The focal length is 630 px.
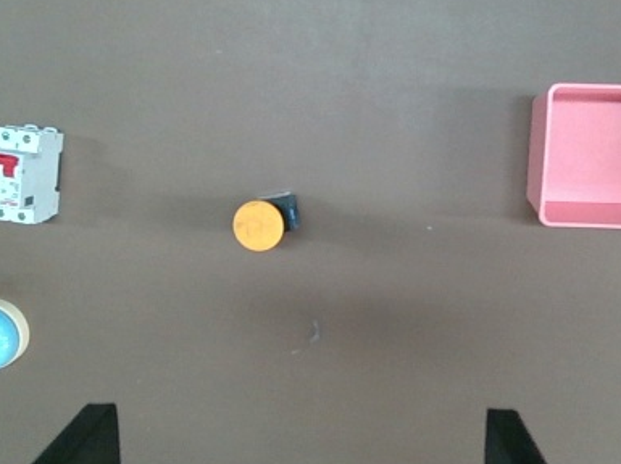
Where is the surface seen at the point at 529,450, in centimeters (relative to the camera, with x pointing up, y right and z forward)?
(-4.5, 4.5, 12.7)

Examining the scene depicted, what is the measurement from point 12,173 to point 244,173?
0.600ft

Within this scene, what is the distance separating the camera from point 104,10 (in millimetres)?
532

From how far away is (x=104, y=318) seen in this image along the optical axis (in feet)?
1.94

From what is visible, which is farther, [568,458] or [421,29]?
[568,458]

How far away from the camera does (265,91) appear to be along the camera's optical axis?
53.5 centimetres

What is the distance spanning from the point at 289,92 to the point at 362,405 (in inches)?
11.57

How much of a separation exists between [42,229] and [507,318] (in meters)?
0.43

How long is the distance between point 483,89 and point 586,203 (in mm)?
134

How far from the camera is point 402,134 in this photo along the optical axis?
0.53m

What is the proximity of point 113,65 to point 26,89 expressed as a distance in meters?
0.08

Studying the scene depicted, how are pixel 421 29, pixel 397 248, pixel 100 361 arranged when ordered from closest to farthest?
1. pixel 421 29
2. pixel 397 248
3. pixel 100 361

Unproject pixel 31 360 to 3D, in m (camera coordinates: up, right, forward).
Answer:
(-0.119, -0.260, 0.605)

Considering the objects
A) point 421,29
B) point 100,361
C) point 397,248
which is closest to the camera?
point 421,29

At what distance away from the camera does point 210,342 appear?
1.926ft

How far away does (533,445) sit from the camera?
12.6cm

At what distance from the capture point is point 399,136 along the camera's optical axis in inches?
21.04

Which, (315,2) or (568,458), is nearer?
(315,2)

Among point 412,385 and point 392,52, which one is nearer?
point 392,52

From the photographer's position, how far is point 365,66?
524 mm

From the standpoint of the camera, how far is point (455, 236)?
548mm

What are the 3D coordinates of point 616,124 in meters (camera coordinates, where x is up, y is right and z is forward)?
(0.092, 0.264, 0.516)

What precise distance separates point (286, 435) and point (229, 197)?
23.2 centimetres
